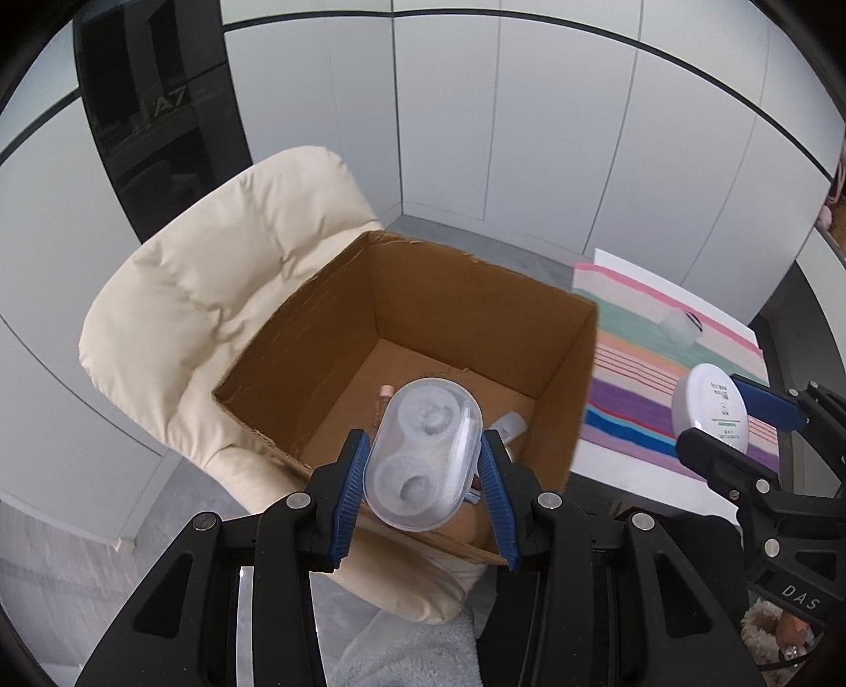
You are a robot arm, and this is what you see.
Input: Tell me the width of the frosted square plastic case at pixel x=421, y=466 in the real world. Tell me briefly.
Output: The true width of the frosted square plastic case at pixel x=421, y=466 is 3.8cm.
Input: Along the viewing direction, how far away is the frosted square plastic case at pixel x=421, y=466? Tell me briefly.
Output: In camera coordinates, the frosted square plastic case at pixel x=421, y=466 has a depth of 10.9cm.
